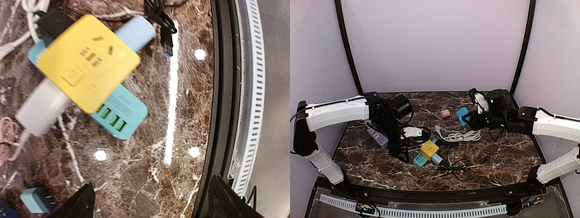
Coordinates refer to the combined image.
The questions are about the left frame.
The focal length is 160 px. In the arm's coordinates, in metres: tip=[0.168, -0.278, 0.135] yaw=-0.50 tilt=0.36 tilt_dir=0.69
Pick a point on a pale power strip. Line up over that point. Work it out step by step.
Pale power strip: pixel (136, 33)
Where the gripper would land: (132, 141)
Error right in the image ≈ 0.001 m
Error up in the image ≈ 0.119 m
Image right, in the arm's axes = (cos(yaw), sin(yaw)) = (cos(-0.50), sin(-0.50)) = (0.878, -0.479)
Image up, in the arm's axes = (-sin(yaw), cos(yaw)) = (0.479, 0.878)
Move = error right × image right + error up × image up = 0.001 × (0.878, -0.479) + 0.119 × (0.479, 0.878) = (0.058, 0.104) m
New position = tip + move = (0.168, -0.278) + (0.058, 0.104) = (0.226, -0.174) m
Length of the move = √(0.058² + 0.104²) = 0.119 m
Already lined up (within 0.02 m)? 0.119 ≥ 0.02, so no
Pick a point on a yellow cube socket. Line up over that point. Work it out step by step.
Yellow cube socket: pixel (88, 61)
Where the gripper would land: (132, 141)
Error right in the image ≈ -0.036 m
Error up in the image ≈ 0.089 m
Image right, in the arm's axes = (cos(yaw), sin(yaw)) = (cos(-0.50), sin(-0.50)) = (0.878, -0.479)
Image up, in the arm's axes = (-sin(yaw), cos(yaw)) = (0.479, 0.878)
Move = error right × image right + error up × image up = -0.036 × (0.878, -0.479) + 0.089 × (0.479, 0.878) = (0.011, 0.095) m
New position = tip + move = (0.168, -0.278) + (0.011, 0.095) = (0.179, -0.183) m
Length of the move = √(0.011² + 0.095²) = 0.096 m
Already lined up (within 0.02 m)? 0.096 ≥ 0.02, so no
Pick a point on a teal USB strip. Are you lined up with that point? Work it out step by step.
Teal USB strip: pixel (121, 113)
Where the gripper would land: (132, 141)
Error right in the image ≈ -0.014 m
Error up in the image ≈ 0.044 m
Image right, in the arm's axes = (cos(yaw), sin(yaw)) = (cos(-0.50), sin(-0.50)) = (0.878, -0.479)
Image up, in the arm's axes = (-sin(yaw), cos(yaw)) = (0.479, 0.878)
Move = error right × image right + error up × image up = -0.014 × (0.878, -0.479) + 0.044 × (0.479, 0.878) = (0.009, 0.045) m
New position = tip + move = (0.168, -0.278) + (0.009, 0.045) = (0.177, -0.233) m
Length of the move = √(0.009² + 0.045²) = 0.046 m
Lined up (within 0.02 m)? 0.046 ≥ 0.02, so no
